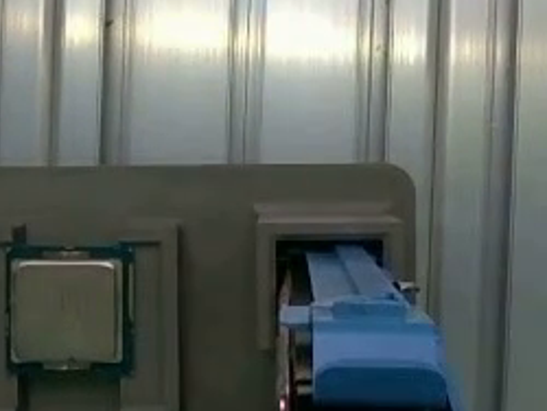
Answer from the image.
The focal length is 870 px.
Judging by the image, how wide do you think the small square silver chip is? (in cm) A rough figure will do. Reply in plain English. The true width of the small square silver chip is 3 cm.
